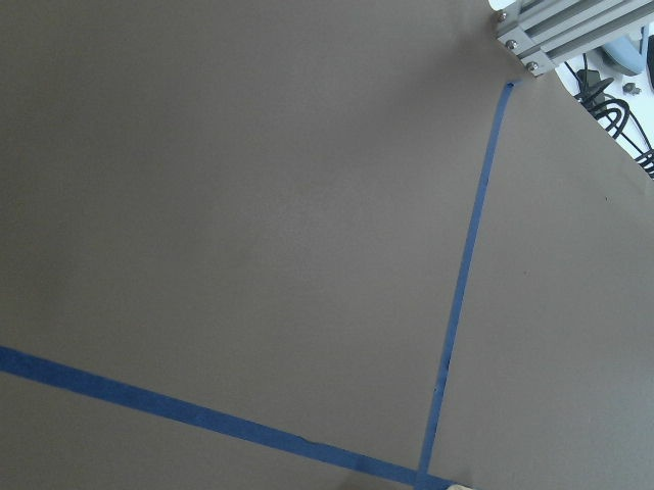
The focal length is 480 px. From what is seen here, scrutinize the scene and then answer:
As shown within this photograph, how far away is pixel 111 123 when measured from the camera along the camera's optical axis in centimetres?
24.4

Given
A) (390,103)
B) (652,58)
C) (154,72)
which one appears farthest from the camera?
(652,58)

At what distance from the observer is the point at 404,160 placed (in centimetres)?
35.4

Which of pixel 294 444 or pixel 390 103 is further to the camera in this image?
pixel 390 103

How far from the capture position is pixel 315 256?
0.989ft

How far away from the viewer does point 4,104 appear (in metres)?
0.219

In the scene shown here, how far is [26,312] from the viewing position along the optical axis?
214 mm

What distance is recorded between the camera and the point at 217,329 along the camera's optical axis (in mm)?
261

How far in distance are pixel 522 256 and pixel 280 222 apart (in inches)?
9.46

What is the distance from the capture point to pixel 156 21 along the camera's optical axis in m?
0.263

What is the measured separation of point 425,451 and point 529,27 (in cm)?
35.7

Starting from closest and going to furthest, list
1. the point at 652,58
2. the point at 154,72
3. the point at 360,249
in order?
the point at 154,72 < the point at 360,249 < the point at 652,58

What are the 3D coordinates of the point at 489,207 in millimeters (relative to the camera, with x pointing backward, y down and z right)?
(-403, -34, 138)

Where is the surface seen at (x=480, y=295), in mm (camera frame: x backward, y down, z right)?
(-383, 38, 123)

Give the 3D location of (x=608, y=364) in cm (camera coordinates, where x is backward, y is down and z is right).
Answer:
(-47.7, 11.8, 28.3)

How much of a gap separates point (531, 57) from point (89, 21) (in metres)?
0.370

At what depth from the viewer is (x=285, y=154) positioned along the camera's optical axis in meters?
0.299

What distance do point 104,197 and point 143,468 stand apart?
0.442 ft

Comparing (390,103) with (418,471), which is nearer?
(418,471)

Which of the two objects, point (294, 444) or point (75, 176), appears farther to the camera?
point (294, 444)

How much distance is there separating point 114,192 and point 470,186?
0.894 ft

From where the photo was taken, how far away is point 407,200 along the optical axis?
0.351 metres
